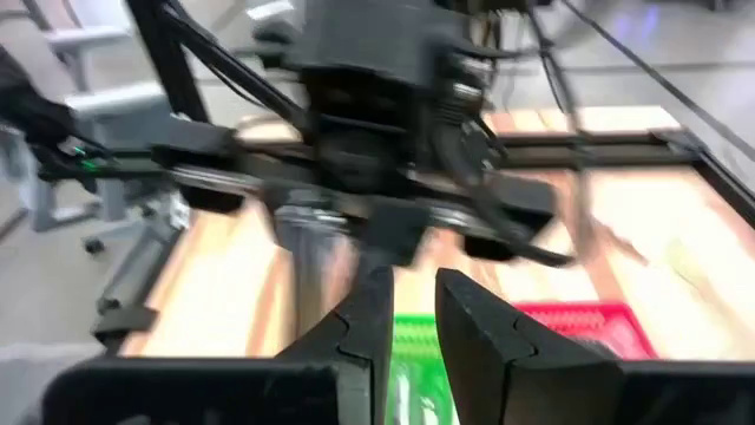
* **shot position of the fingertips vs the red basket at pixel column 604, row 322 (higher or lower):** higher
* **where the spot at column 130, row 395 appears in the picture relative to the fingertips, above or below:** below
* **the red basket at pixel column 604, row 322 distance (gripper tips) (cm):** 31.4
